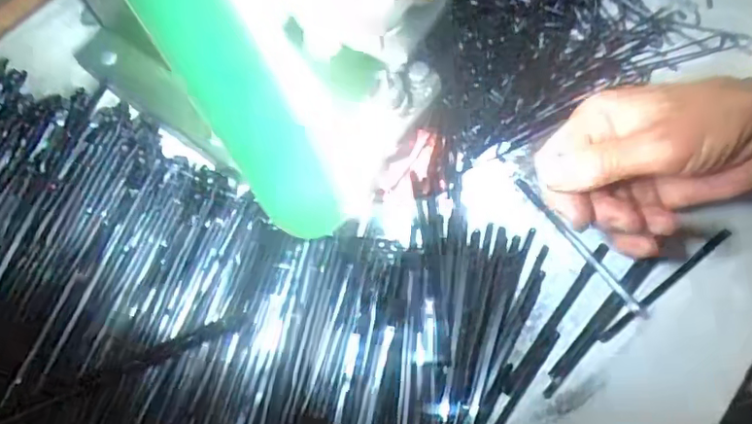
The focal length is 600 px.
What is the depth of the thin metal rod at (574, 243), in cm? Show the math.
Edge pixels: (516, 176), (642, 316)
Real span ≈ 10.6 cm
Apparent span = √((642 − 516)² + (316 − 176)²) = 188 px
Depth = focal length × real span ÷ apparent span = 600 × 10.6 ÷ 188 = 33.8 cm
